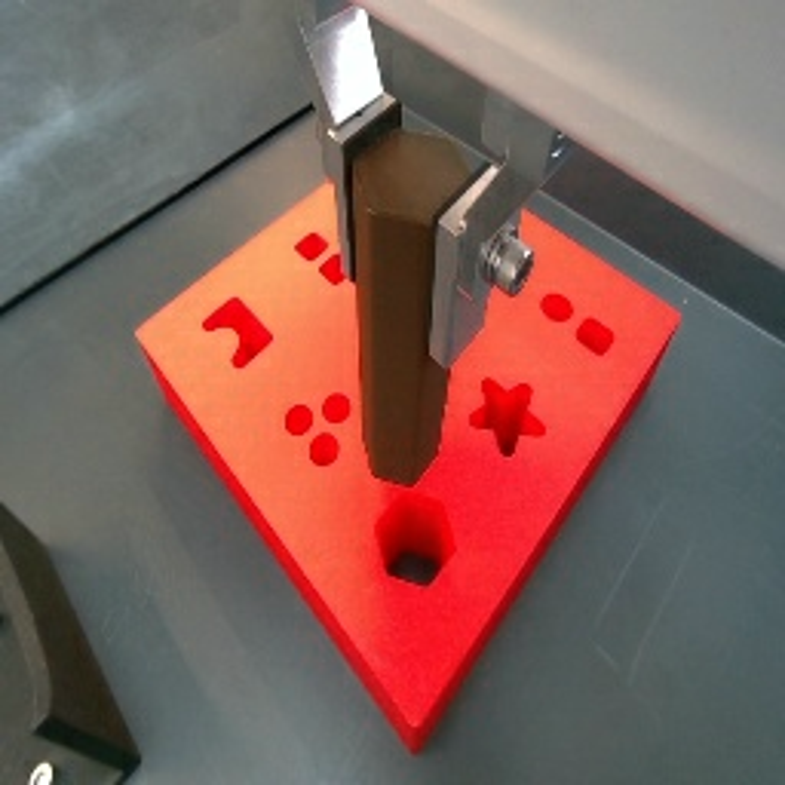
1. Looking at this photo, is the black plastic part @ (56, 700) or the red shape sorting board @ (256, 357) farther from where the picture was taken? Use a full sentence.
Measured from the camera, the farther of the black plastic part @ (56, 700) and the red shape sorting board @ (256, 357) is the red shape sorting board.
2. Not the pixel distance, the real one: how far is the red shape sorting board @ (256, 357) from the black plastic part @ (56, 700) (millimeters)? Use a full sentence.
The distance of the red shape sorting board @ (256, 357) from the black plastic part @ (56, 700) is about 146 mm.
